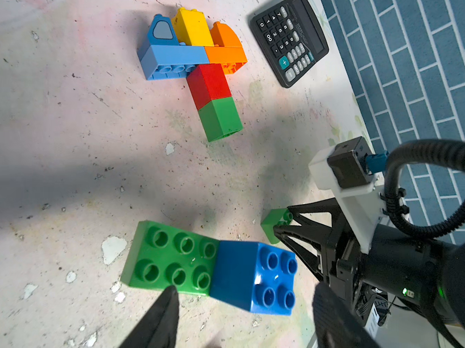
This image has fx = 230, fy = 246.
1. gripper to the green plate seen at (170, 257): go left or go right?
Options: right | left
left
2. How far is it, along the gripper's heading, from the fingertips to the green brick seen at (219, 118)?
Options: 7.2 inches | 16.0 inches | 10.8 inches | 23.8 inches
7.2 inches
3. If the end effector should aim straight at the green brick seen at (219, 118), what in-plane move is needed?
Options: right: 1.2 inches, up: 0.2 inches | left: 1.2 inches, up: 0.2 inches
left: 1.2 inches, up: 0.2 inches
